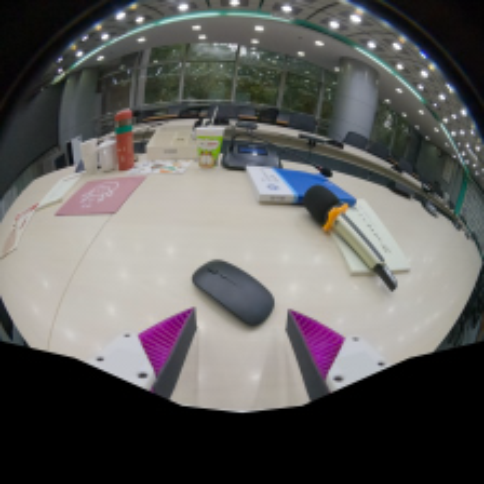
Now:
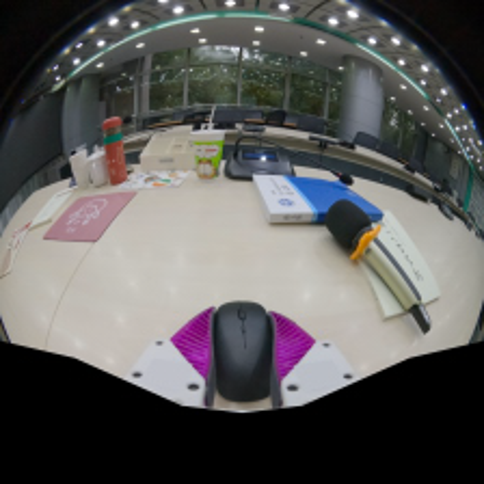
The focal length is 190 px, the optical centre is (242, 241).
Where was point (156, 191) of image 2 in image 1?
[163, 176]
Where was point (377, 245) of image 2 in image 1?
[345, 220]
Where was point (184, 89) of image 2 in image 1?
[180, 84]
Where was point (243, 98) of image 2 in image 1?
[237, 94]
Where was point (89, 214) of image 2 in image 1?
[103, 194]
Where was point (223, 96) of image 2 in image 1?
[217, 91]
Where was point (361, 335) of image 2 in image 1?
[332, 282]
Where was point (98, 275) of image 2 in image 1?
[120, 237]
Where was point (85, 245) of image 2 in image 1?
[103, 216]
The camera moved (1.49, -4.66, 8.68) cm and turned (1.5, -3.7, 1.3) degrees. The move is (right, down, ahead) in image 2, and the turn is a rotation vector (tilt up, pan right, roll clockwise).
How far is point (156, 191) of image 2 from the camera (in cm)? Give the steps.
Match in image 1: (163, 176)
Lens distortion: too large to triangulate
Estimated depth ≈ 43.8 cm
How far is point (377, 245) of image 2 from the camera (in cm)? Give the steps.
Match in image 1: (345, 220)
Lens distortion: too large to triangulate
Estimated depth ≈ 23.4 cm
